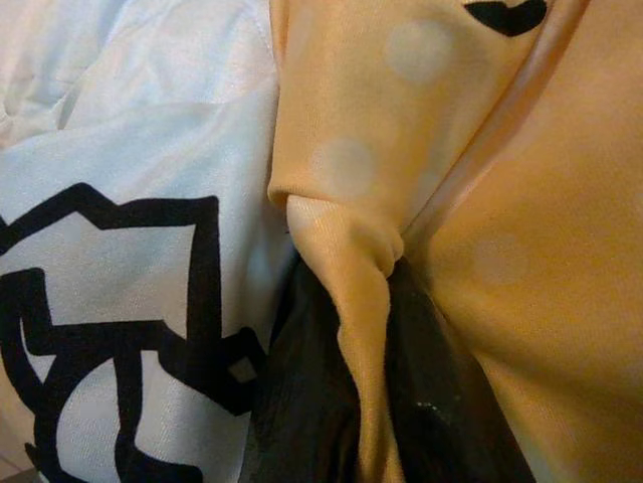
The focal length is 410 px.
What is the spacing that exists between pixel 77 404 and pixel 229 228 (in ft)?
0.131

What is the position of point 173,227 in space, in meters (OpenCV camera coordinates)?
(-0.027, -0.002, 0.074)

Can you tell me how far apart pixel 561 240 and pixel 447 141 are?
0.091 ft

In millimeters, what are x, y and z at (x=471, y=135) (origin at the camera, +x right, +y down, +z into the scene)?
(30, -21, 82)

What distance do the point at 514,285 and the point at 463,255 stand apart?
11mm

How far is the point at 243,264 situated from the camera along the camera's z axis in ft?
0.238

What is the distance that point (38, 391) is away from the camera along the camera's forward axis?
0.073 meters

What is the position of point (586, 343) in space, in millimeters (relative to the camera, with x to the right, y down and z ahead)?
(42, 17, 65)

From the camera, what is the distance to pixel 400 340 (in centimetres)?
6.2

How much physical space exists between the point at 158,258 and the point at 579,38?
0.085 metres

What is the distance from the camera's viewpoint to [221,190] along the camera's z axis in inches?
2.97

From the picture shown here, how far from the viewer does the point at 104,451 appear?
0.069 metres

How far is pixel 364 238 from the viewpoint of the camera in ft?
0.235

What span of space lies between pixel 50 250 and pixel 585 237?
95 mm

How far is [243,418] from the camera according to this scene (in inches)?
2.77

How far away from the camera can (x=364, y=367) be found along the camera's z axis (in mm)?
61

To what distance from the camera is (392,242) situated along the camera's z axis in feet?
0.251

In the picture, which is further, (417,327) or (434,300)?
(434,300)

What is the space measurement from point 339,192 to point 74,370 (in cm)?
5.6
